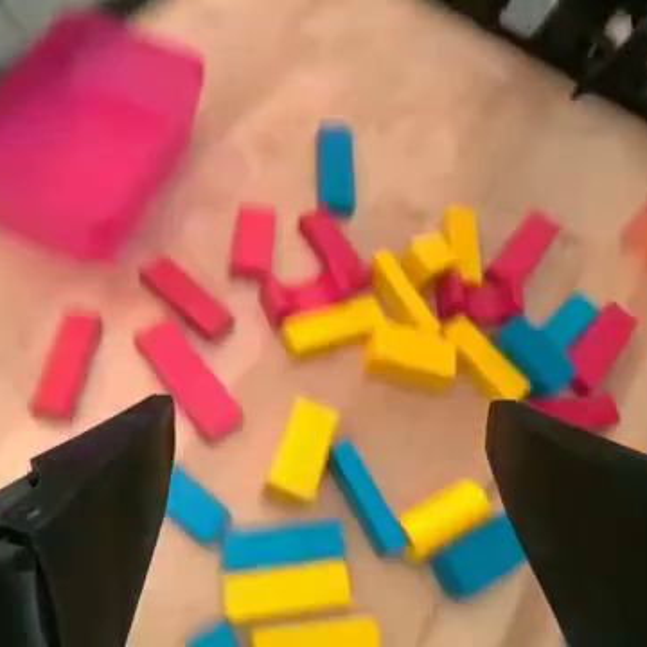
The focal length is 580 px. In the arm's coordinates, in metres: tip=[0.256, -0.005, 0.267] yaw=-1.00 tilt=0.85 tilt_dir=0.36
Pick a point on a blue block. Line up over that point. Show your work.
Blue block: at (349, 469)
Where the gripper would land: (192, 566)
Offset right in the image ≈ 0.095 m
Offset up in the image ≈ 0.058 m
Image right, in the arm's axes = (cos(yaw), sin(yaw)) = (cos(-1.00), sin(-1.00)) = (0.540, -0.841)
Image up, in the arm's axes = (-sin(yaw), cos(yaw)) = (0.841, 0.540)
Move = offset right * image right + offset up * image up = 0.095 * (0.540, -0.841) + 0.058 * (0.841, 0.540) = (0.100, -0.049) m
Target = tip + move = (0.256, -0.005) + (0.100, -0.049) = (0.356, -0.054) m
Length of the move = sqrt(0.100^2 + (-0.049)^2) = 0.111 m
Lined up before the move (within 0.02 m)? 0.111 >= 0.02, so no
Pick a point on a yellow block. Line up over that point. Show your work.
Yellow block: at (268, 593)
Where the gripper would land: (192, 566)
Offset right in the image ≈ 0.045 m
Offset up in the image ≈ -0.016 m
Image right, in the arm's axes = (cos(yaw), sin(yaw)) = (cos(-1.00), sin(-1.00)) = (0.540, -0.841)
Image up, in the arm's axes = (-sin(yaw), cos(yaw)) = (0.841, 0.540)
Move = offset right * image right + offset up * image up = 0.045 * (0.540, -0.841) + (-0.016) * (0.841, 0.540) = (0.011, -0.046) m
Target = tip + move = (0.256, -0.005) + (0.011, -0.046) = (0.267, -0.051) m
Length of the move = sqrt(0.011^2 + (-0.046)^2) = 0.047 m
Lined up before the move (within 0.02 m)? 0.047 >= 0.02, so no
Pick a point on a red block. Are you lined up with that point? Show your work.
Red block: at (166, 277)
Where the gripper would land: (192, 566)
Offset right in the image ≈ -0.032 m
Offset up in the image ≈ 0.196 m
Image right, in the arm's axes = (cos(yaw), sin(yaw)) = (cos(-1.00), sin(-1.00)) = (0.540, -0.841)
Image up, in the arm's axes = (-sin(yaw), cos(yaw)) = (0.841, 0.540)
Move = offset right * image right + offset up * image up = -0.032 * (0.540, -0.841) + 0.196 * (0.841, 0.540) = (0.148, 0.133) m
Target = tip + move = (0.256, -0.005) + (0.148, 0.133) = (0.404, 0.128) m
Length of the move = sqrt(0.148^2 + 0.133^2) = 0.199 m
Lined up (within 0.02 m)? 0.199 >= 0.02, so no
